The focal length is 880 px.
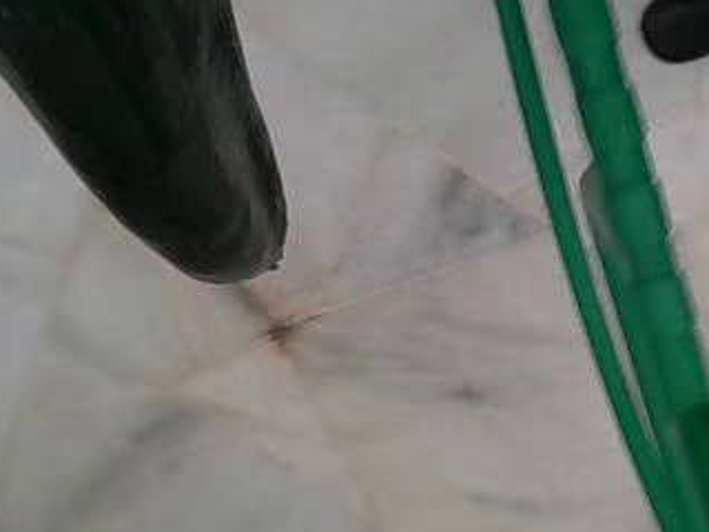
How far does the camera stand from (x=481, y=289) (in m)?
0.894

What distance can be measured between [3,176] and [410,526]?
0.581 metres

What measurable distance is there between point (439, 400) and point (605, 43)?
0.863 meters

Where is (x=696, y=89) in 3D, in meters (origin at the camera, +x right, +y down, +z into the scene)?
(0.307, -0.158, 0.770)

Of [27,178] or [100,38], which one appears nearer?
[100,38]

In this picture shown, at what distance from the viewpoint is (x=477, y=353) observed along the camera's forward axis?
93.0 cm

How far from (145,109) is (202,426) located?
95.3 cm

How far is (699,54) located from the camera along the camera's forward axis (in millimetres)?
737

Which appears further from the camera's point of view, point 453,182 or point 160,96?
point 453,182

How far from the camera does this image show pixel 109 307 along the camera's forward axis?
930 millimetres

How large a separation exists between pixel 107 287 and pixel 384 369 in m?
0.291

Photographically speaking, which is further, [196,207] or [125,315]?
[125,315]

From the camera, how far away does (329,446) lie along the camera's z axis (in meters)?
0.994

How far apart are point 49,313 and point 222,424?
0.211m

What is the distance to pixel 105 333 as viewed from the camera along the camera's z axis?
3.099 feet

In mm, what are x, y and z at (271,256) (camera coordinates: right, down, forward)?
(-9, -1, 104)

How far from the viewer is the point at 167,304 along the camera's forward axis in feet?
3.027

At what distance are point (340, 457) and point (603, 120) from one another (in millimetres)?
923

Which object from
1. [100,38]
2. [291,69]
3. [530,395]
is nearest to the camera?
[100,38]

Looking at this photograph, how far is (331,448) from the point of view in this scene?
996mm

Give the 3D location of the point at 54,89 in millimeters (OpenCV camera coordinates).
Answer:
(-21, -12, 65)

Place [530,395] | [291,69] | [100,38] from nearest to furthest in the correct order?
[100,38] → [291,69] → [530,395]

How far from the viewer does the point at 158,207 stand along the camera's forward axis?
0.076 m
